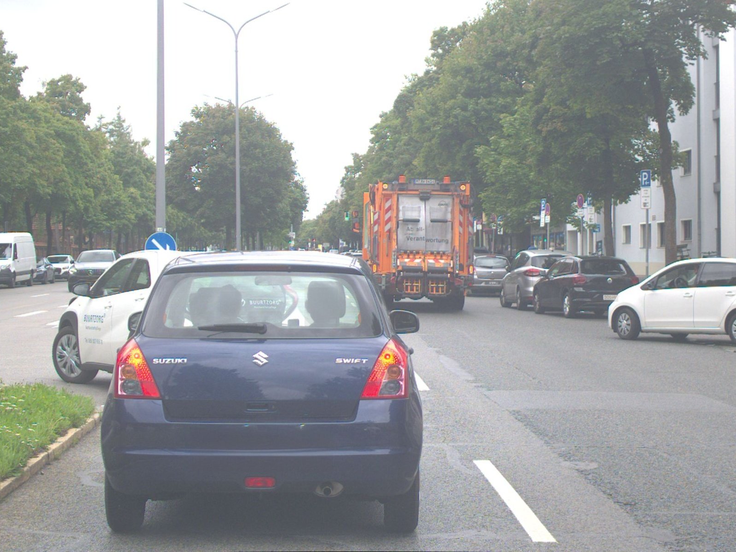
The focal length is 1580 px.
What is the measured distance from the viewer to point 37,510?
29.8 ft

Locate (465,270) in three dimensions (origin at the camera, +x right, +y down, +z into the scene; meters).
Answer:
(2.35, -0.12, 37.94)

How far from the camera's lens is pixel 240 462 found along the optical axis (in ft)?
25.7

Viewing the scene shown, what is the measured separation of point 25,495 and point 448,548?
9.52 ft

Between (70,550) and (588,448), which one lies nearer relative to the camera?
(70,550)

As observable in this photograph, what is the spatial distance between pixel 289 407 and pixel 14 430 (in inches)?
130

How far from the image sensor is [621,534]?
8613 millimetres

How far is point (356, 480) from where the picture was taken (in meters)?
7.87

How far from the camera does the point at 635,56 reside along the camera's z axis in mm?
35744

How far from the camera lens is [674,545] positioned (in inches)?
327

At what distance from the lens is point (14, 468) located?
9.64m

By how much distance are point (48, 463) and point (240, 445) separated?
9.97 ft

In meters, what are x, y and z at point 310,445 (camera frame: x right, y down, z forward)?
(-0.28, 0.84, 7.85)

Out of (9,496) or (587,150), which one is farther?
(587,150)

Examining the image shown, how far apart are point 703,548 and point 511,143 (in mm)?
49410

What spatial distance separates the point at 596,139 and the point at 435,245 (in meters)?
6.85

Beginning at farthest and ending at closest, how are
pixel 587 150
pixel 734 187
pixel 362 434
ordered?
pixel 734 187
pixel 587 150
pixel 362 434

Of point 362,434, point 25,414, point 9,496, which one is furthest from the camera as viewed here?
point 25,414

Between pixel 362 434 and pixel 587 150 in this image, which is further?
pixel 587 150

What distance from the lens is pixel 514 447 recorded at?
1234 centimetres

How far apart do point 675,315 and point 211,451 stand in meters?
20.2

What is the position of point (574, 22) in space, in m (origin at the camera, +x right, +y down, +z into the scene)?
(4.73, -5.75, 36.05)

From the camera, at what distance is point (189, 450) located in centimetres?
786
